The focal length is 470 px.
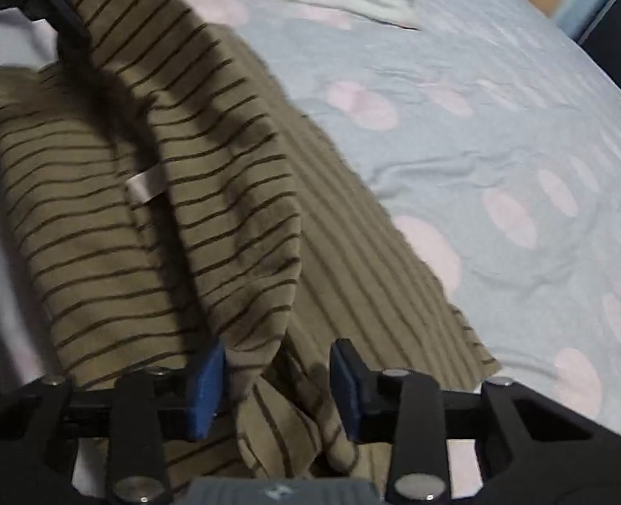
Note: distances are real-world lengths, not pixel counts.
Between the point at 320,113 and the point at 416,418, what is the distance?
356mm

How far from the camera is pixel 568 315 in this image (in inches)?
15.75

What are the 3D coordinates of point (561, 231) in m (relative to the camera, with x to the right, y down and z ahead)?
(0.279, -0.021, 0.484)

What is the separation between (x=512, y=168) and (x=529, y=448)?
0.500 meters

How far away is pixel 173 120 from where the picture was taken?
8.47 inches

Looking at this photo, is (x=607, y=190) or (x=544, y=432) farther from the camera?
(x=607, y=190)

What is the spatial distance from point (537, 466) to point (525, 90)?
0.785 m

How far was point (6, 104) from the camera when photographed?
218mm

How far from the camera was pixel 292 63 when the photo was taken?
1.425 feet

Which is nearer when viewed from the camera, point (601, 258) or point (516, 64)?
point (601, 258)

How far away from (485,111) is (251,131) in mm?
456

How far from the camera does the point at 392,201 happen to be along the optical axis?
1.222ft

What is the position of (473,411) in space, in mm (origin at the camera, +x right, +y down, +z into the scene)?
(33, 32, 90)

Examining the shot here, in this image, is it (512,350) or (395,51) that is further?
(395,51)

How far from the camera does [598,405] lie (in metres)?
0.350

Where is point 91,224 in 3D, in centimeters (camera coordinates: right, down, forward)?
(-9.6, -1.2, 19.7)

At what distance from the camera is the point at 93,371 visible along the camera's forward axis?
0.159 metres

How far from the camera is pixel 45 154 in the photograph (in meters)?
0.211

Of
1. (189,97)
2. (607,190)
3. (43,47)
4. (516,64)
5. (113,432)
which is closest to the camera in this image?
(113,432)

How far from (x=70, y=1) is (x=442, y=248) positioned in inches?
12.13

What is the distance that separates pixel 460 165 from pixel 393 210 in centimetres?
13.3

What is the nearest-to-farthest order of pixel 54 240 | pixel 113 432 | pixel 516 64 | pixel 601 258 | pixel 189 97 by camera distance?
1. pixel 113 432
2. pixel 54 240
3. pixel 189 97
4. pixel 601 258
5. pixel 516 64

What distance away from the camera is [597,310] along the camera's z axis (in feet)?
1.416
